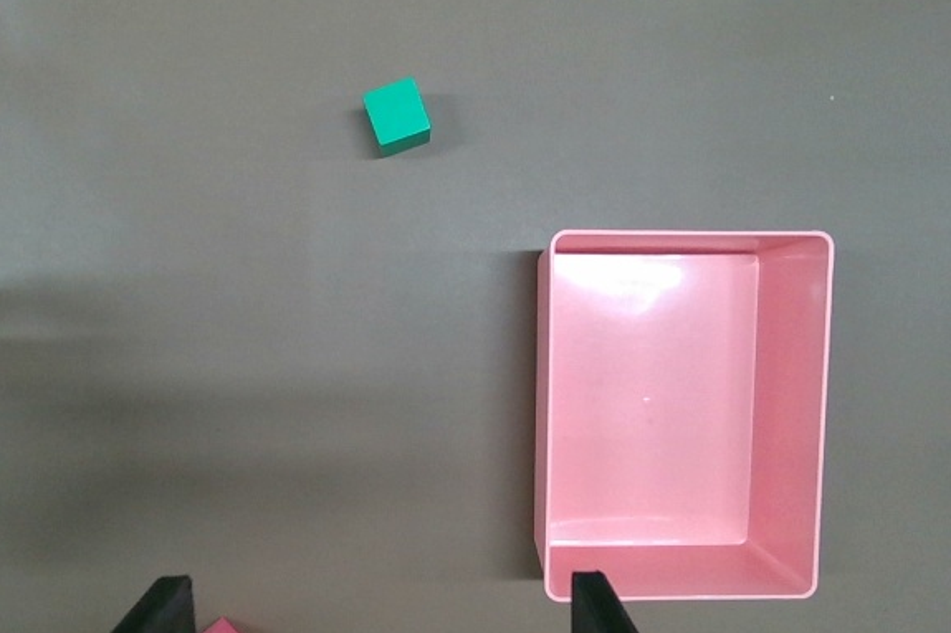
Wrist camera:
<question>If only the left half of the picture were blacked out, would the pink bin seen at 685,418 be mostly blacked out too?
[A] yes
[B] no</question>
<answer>B</answer>
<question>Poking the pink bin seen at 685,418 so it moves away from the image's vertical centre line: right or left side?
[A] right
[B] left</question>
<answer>B</answer>
